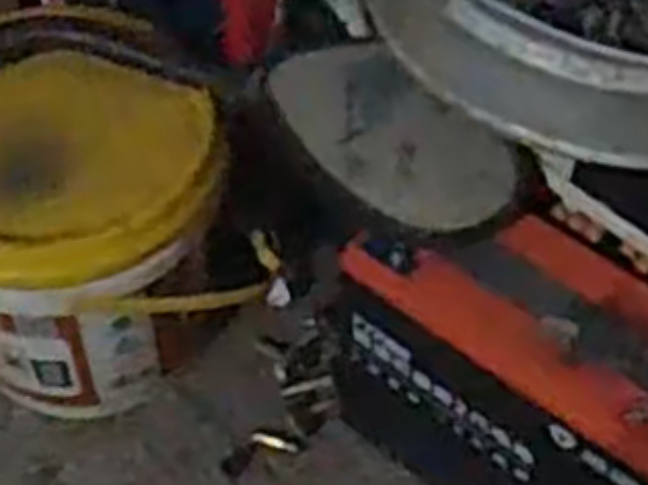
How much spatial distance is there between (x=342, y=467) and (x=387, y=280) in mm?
163

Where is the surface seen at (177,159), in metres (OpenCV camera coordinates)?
(-0.074, -0.042, 0.681)

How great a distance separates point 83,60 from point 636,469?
0.346m

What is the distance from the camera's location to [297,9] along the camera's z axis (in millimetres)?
671

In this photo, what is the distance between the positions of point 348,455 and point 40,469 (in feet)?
0.561

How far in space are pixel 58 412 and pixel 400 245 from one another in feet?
0.821

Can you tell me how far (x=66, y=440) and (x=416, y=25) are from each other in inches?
13.03

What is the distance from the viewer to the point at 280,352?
2.606 feet

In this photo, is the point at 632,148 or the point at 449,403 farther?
the point at 449,403

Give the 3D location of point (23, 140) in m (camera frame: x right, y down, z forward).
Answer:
(-0.153, -0.052, 0.687)

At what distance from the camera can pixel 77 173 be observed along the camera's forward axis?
0.678 meters

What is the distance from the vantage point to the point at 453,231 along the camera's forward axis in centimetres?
62.6

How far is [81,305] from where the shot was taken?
2.160ft

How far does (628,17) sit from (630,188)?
9.7 centimetres

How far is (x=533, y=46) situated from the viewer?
54.1 cm

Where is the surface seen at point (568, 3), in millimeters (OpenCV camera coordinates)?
(100, -98, 551)

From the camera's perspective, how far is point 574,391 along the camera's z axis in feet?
2.009

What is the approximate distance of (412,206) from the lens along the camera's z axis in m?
0.632

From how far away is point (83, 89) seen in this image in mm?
703
